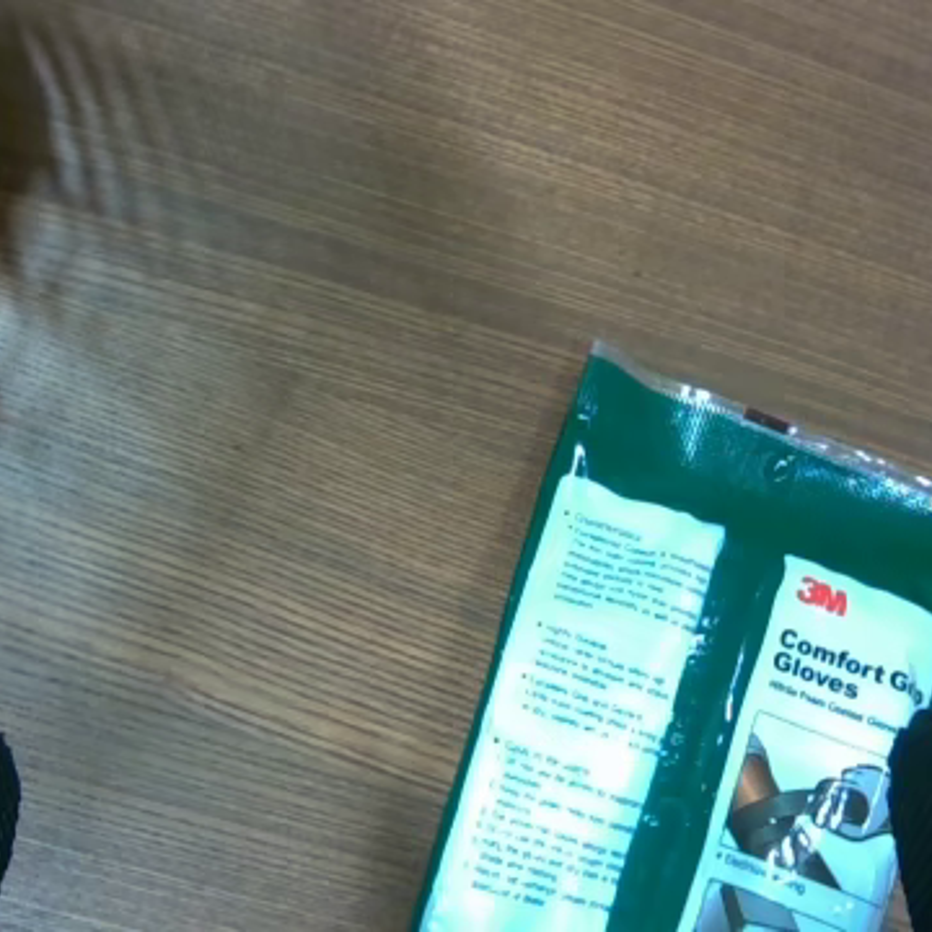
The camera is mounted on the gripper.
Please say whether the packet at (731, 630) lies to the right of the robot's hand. Yes.
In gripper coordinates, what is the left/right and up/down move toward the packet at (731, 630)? Right by 3.1 in and down by 3.0 in.
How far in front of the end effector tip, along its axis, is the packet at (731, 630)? Around 5.0 in.
